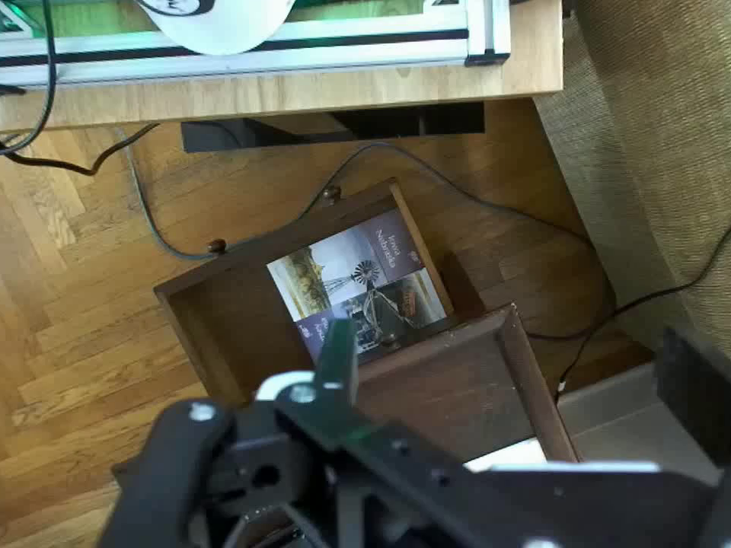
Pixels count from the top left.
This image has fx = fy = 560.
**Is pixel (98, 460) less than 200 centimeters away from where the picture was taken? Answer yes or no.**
Yes

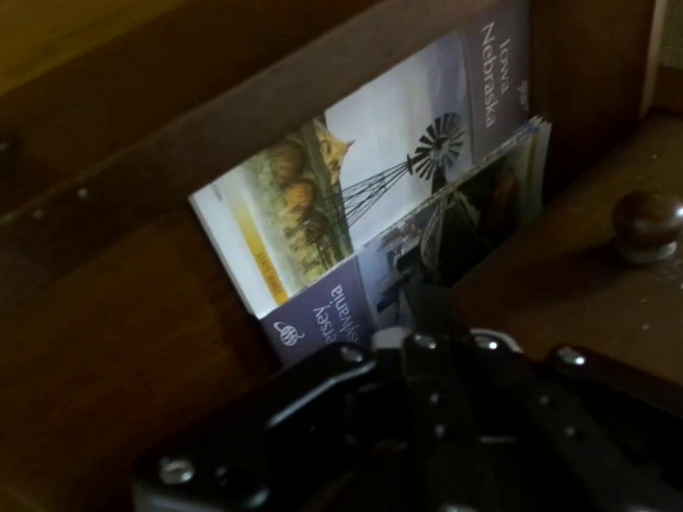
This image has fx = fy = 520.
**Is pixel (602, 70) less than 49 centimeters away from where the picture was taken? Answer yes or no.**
Yes

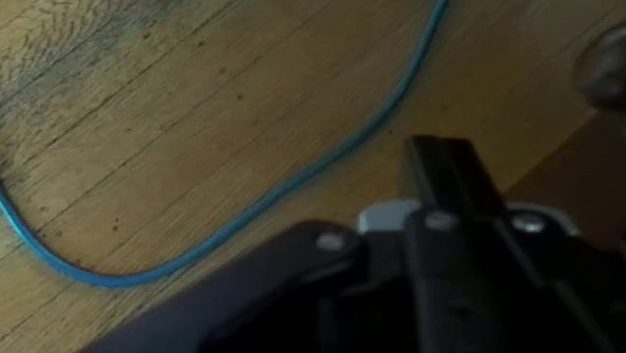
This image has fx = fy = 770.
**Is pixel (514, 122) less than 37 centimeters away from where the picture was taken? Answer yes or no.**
No

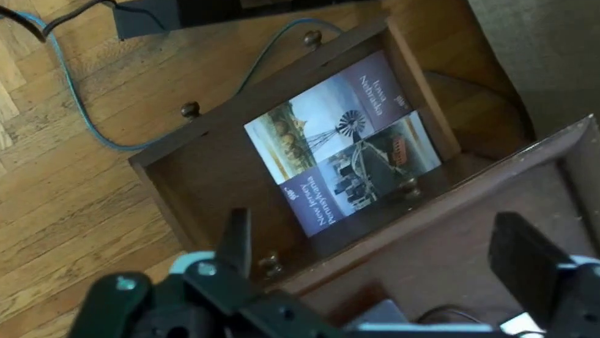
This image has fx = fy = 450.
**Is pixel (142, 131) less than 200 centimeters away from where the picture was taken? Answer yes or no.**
Yes

